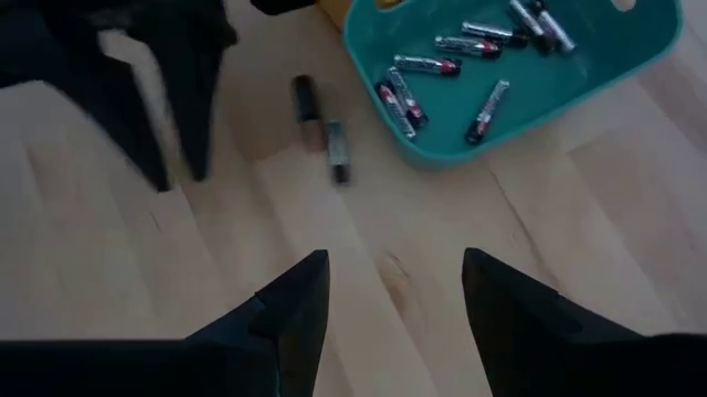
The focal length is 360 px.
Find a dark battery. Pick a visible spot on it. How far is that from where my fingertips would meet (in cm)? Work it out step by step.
Where the fingertips would meet: at (391, 262), depth ≈ 10.9 cm
Dark battery: at (509, 38), depth ≈ 23.2 cm
Ahead = object depth − fingertip depth = 23.2 − 10.9 = 12.3 cm
Right of the fingertips ≈ 8.9 cm
Down from the fingertips ≈ -12.5 cm
Straight-line distance = √(ahead² + right² + down²) = √(12.3² + 8.9² + (-12.5)²) = 19.7 cm
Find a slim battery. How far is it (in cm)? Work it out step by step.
Location: (445, 66)
Edge pixels: (393, 61), (460, 68)
Size in the image = √((460 − 393)² + (68 − 61)²) = 67 px
True size ≈ 4.3 cm
Distance from the camera = focal length × true size / size in the image = 360 × 4.3 / 67 = 23.1 cm
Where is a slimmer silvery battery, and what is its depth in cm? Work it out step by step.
Location: (415, 116)
Edge pixels: (388, 69), (422, 126)
Size in the image = √((422 − 388)² + (126 − 69)²) = 66 px
True size ≈ 4.3 cm
Distance from the camera = focal length × true size / size in the image = 360 × 4.3 / 66 = 23.5 cm
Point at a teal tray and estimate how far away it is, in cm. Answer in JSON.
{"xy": [624, 39], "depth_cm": 20.0}
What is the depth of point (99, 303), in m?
0.229
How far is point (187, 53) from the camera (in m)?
0.160
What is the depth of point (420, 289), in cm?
21.6
